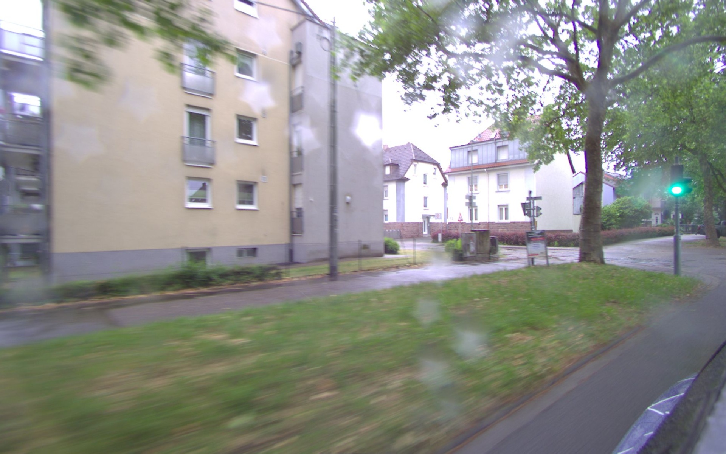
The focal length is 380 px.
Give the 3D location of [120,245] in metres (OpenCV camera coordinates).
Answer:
(-8.31, 0.77, 13.12)

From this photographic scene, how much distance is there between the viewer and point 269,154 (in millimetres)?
16886

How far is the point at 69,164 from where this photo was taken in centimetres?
1223

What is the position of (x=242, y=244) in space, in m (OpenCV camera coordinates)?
(-4.91, 0.88, 16.03)

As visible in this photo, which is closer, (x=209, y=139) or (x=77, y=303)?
(x=77, y=303)

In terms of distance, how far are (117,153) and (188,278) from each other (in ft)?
20.6

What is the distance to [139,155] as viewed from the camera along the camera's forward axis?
13.5 meters

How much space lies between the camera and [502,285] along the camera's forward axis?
848 centimetres

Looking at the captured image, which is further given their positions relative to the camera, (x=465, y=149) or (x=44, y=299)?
(x=465, y=149)

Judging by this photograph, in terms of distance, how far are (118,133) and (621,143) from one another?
31.9m

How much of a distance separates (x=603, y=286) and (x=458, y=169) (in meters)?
33.2

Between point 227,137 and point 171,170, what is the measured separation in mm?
2627

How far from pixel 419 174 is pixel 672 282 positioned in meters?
40.8

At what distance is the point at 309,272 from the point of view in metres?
13.4

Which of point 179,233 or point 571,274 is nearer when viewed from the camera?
point 571,274

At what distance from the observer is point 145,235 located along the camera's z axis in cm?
1363

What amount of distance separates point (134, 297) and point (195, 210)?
660cm

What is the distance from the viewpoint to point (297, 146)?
697 inches

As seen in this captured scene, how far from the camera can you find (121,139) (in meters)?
13.2

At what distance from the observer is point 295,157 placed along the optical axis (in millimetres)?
17300

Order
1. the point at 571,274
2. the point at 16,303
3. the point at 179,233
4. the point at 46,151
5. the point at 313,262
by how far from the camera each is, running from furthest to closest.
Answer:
the point at 313,262, the point at 179,233, the point at 46,151, the point at 571,274, the point at 16,303

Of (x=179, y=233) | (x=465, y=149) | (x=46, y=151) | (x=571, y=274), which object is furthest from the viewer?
(x=465, y=149)

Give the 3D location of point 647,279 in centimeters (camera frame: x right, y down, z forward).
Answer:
(660, 124, 856)
